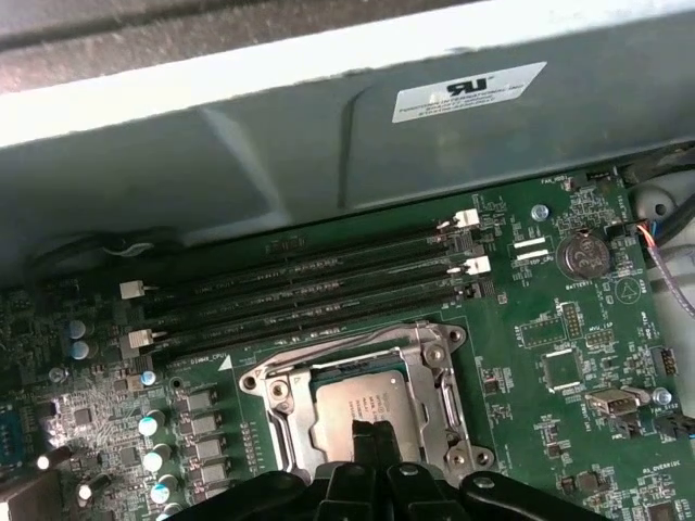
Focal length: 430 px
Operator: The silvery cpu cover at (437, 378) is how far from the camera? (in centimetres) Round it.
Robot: about 19cm
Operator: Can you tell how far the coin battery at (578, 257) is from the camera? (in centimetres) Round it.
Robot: about 19cm
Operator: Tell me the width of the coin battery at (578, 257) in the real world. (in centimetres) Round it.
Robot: about 2cm
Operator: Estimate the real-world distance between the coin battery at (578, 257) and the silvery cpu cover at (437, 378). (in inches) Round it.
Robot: about 3in
